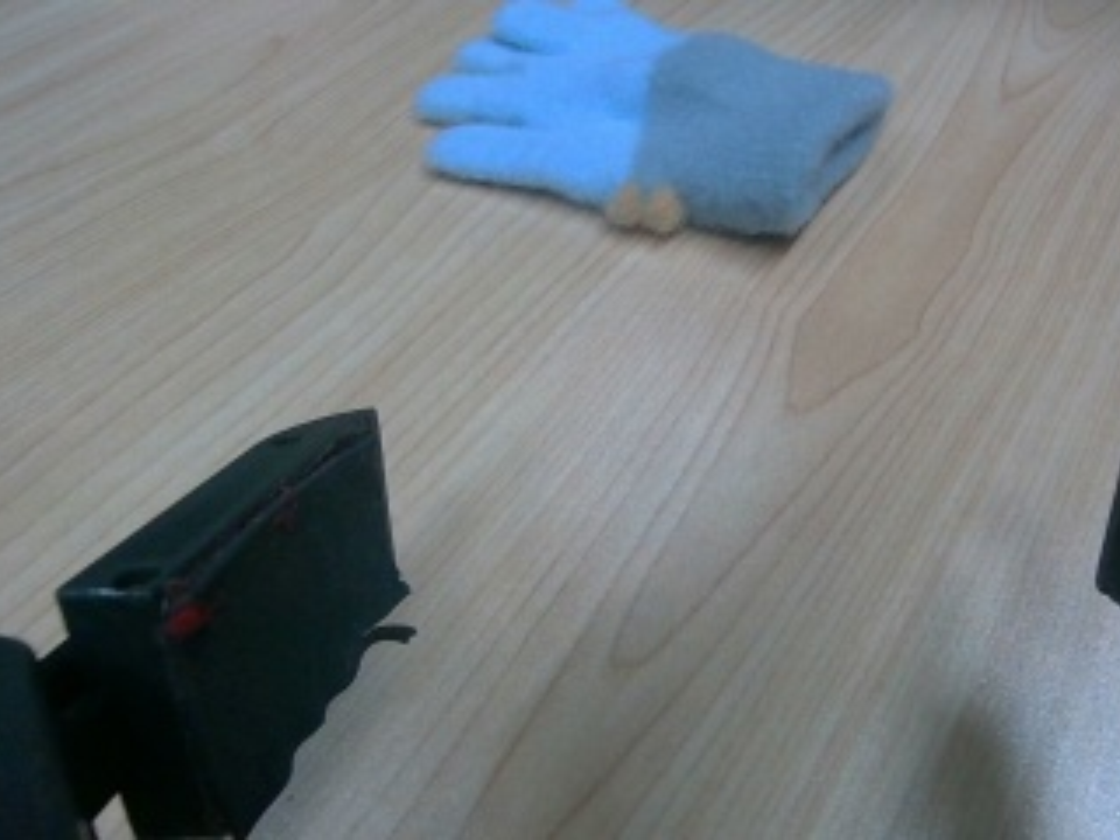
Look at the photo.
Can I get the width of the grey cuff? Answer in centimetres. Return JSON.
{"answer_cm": 5.2}
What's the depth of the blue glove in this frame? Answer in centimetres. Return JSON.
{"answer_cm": 19.5}
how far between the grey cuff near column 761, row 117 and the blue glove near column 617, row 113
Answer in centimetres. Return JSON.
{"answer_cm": 3.9}
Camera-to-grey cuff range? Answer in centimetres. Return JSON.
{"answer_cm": 17.9}
